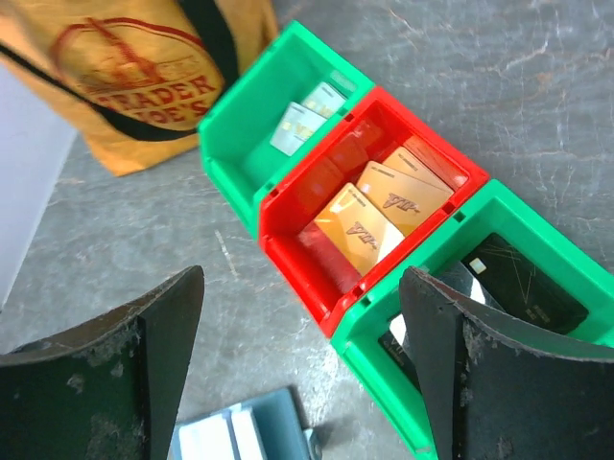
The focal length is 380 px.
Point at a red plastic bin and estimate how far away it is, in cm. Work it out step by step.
Pixel: (378, 125)
Endpoints: (286, 277), (433, 131)
Span in pixels = √((433 − 286)² + (277 − 131)²) = 207 px
Actual span ≈ 17.5 cm
Distance = focal length × actual span / span in pixels = 380 × 17.5 / 207 = 32.1 cm
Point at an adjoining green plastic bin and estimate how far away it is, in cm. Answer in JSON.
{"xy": [242, 163], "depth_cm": 44.2}
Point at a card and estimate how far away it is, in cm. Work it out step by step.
Pixel: (359, 230)
Endpoints: (338, 248), (376, 210)
Span in pixels = √((376 − 338)² + (248 − 210)²) = 54 px
Actual span ≈ 5.3 cm
Distance = focal length × actual span / span in pixels = 380 × 5.3 / 54 = 37.3 cm
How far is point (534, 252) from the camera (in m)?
0.272
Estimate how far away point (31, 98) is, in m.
0.590
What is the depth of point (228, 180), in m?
0.395
